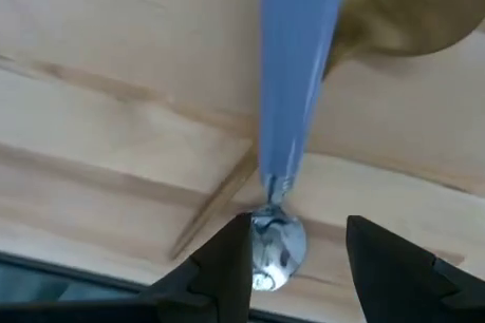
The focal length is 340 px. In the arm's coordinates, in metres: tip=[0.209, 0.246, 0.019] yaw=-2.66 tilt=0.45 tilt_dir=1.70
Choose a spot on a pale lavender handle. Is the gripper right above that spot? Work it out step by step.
Pale lavender handle: at (285, 137)
Going straight down, the gripper lands at: (316, 170)
Error right in the image ≈ -0.010 m
Error up in the image ≈ 0.024 m
Image right, in the arm's axes = (cos(yaw), sin(yaw)) = (cos(-2.66), sin(-2.66)) = (-0.886, -0.463)
Image up, in the arm's axes = (-sin(yaw), cos(yaw)) = (0.463, -0.886)
Move = error right × image right + error up × image up = -0.010 × (-0.886, -0.463) + 0.024 × (0.463, -0.886) = (0.020, -0.017) m
New position = tip + move = (0.209, 0.246) + (0.020, -0.017) = (0.229, 0.229) m
Distance to move = √(0.020² + (-0.017)²) = 0.026 m
Lined up (within 0.02 m)? 0.026 ≥ 0.02, so no
